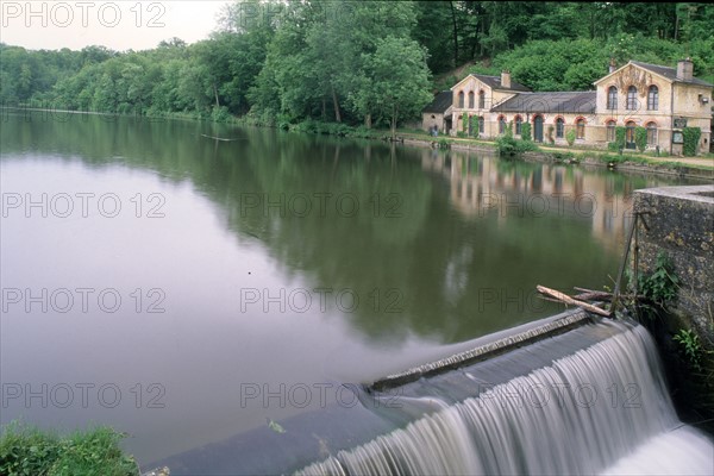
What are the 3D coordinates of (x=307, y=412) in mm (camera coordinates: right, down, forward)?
(-593, 2094, 8039)

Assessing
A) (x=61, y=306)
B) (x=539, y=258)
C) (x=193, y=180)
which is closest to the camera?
(x=61, y=306)

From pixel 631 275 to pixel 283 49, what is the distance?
53.8 metres

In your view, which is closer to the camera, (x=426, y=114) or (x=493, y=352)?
(x=493, y=352)

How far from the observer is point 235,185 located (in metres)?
25.5

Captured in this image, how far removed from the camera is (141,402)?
849 cm

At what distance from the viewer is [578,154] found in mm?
35562

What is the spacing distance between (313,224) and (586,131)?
2711 cm

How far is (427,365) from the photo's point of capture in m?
8.77

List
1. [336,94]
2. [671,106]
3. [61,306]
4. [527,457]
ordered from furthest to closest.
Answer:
[336,94] → [671,106] → [61,306] → [527,457]

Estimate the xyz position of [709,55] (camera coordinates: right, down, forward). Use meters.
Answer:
(23.35, -12.09, 44.28)

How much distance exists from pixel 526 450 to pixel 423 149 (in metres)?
37.5

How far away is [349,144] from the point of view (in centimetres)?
4675

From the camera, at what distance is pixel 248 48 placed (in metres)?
75.1

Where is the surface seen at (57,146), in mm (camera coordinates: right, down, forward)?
(-17359, -5280, 38812)

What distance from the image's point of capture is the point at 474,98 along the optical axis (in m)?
49.1

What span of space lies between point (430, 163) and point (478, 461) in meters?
28.6

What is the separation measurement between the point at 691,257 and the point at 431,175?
66.9 ft

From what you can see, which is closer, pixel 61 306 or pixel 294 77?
pixel 61 306

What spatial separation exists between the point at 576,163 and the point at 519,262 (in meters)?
21.8

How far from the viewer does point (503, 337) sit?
10391 mm

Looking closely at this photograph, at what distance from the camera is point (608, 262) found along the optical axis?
1510cm
